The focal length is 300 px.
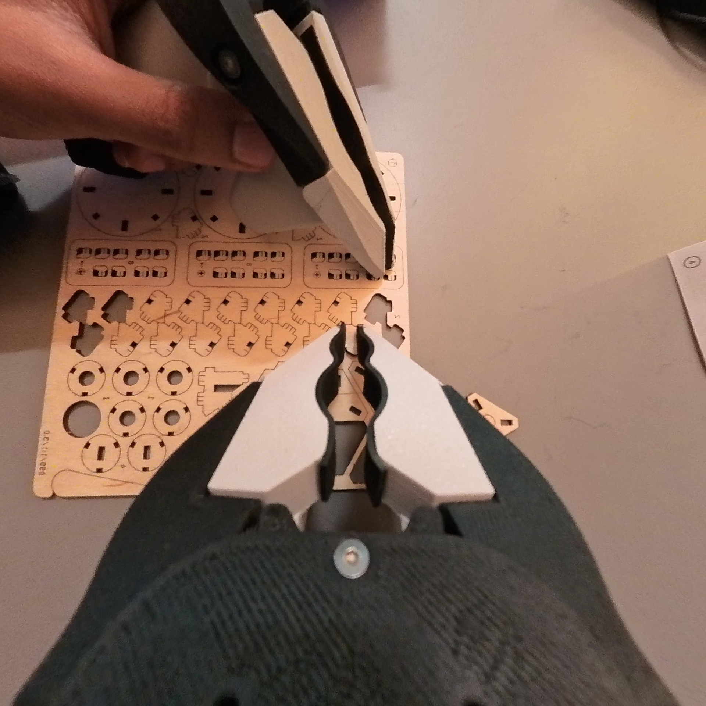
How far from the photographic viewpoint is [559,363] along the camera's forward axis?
0.16m

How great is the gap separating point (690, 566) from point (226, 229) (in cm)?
29.9

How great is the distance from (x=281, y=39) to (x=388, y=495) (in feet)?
0.43

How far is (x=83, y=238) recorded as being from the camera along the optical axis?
15.6cm

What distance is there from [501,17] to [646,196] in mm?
149

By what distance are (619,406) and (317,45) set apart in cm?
21.9

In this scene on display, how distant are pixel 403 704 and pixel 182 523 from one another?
0.05m

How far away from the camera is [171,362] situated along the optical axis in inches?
5.93

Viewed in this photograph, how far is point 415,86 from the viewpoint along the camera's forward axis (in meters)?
0.18

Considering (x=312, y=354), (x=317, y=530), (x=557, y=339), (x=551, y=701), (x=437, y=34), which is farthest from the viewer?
(x=437, y=34)

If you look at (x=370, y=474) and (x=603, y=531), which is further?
(x=603, y=531)

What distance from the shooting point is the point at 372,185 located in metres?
0.14

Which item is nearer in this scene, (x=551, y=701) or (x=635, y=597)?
(x=551, y=701)

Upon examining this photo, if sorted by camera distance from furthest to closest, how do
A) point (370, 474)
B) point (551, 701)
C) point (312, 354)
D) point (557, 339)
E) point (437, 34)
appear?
point (437, 34) → point (557, 339) → point (312, 354) → point (370, 474) → point (551, 701)

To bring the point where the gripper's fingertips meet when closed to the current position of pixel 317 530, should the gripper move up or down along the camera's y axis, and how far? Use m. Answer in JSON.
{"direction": "down", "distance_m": 0.101}

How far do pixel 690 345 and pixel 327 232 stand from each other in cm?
21.5

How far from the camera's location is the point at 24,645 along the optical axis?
0.13 meters

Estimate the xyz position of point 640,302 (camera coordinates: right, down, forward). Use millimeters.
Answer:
(166, -29, 171)

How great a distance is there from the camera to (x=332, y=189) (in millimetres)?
108

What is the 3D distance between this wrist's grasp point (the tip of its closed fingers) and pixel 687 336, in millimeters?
191

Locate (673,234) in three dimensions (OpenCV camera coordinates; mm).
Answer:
(192, -71, 178)

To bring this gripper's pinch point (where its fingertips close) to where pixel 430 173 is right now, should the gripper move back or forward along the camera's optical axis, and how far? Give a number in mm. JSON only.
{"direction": "forward", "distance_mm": 23}

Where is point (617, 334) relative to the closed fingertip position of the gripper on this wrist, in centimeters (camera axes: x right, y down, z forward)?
(14.9, 0.4, 1.5)

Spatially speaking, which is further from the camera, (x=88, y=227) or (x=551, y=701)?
(x=88, y=227)

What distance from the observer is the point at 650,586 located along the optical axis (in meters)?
0.15

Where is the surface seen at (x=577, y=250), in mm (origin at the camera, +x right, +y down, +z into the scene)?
(131, -60, 173)

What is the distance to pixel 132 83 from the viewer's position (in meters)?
0.09
